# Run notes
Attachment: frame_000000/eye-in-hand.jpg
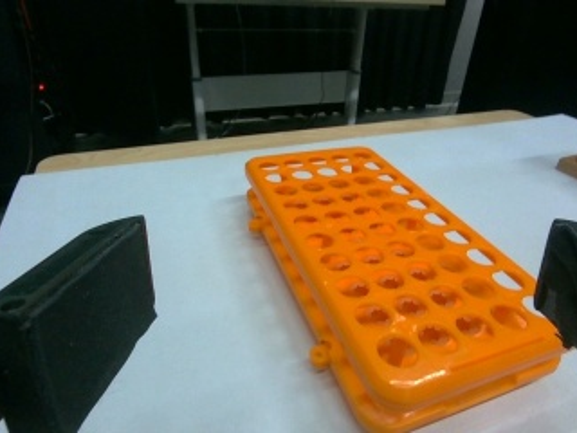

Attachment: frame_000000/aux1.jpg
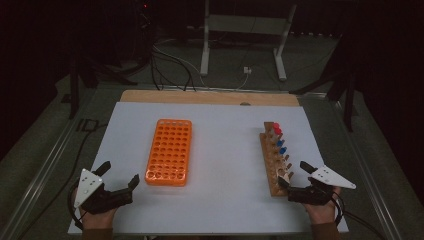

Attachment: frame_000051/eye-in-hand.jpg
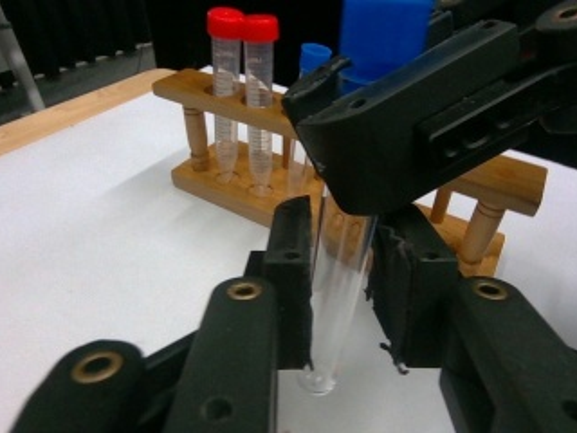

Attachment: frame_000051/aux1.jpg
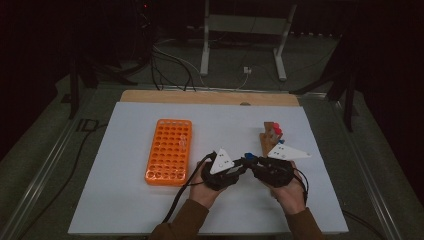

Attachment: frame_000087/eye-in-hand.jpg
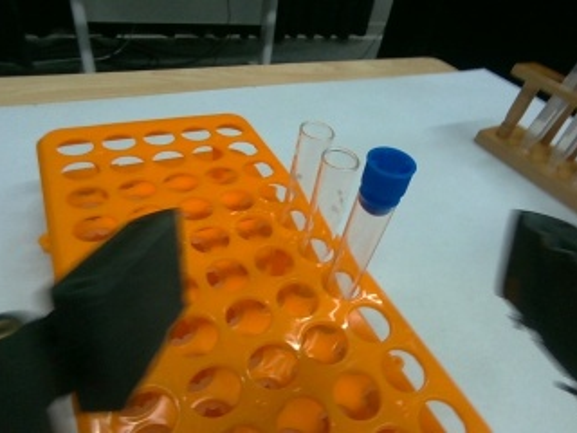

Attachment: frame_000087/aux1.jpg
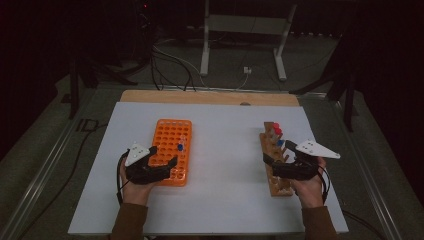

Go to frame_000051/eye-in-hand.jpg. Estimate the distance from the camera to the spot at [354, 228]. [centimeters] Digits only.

8.1

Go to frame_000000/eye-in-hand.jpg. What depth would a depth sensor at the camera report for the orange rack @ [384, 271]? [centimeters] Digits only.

22.6

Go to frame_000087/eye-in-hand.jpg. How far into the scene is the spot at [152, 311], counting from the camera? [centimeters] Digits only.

7.7

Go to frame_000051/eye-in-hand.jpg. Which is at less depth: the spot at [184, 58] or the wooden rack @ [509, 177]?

wooden rack @ [509, 177]

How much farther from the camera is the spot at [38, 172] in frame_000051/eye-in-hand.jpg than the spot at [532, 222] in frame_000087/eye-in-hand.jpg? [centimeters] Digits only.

25.0

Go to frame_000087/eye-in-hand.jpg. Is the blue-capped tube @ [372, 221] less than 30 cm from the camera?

Yep.

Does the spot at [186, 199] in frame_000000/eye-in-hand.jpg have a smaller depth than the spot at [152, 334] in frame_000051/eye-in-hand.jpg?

Nope.

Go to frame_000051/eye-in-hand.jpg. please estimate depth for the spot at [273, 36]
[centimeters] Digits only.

22.0

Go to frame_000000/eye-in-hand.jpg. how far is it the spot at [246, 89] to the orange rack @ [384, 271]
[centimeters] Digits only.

171.1

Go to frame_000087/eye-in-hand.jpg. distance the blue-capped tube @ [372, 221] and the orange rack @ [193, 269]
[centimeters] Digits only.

8.0

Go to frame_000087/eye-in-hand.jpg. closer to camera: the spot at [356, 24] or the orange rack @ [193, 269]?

orange rack @ [193, 269]

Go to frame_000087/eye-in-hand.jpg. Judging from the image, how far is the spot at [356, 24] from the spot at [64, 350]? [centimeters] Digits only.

276.6

